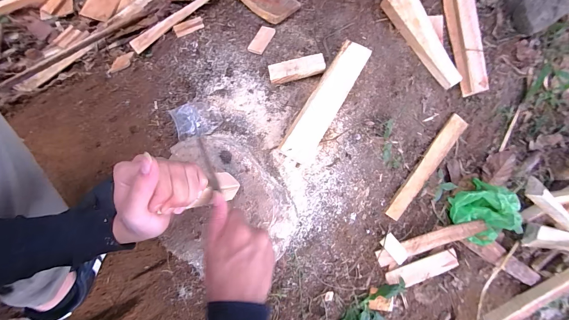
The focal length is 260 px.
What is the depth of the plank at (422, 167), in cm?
62.4
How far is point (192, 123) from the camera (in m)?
0.510
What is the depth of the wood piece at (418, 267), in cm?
65.4
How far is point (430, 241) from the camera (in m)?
0.635
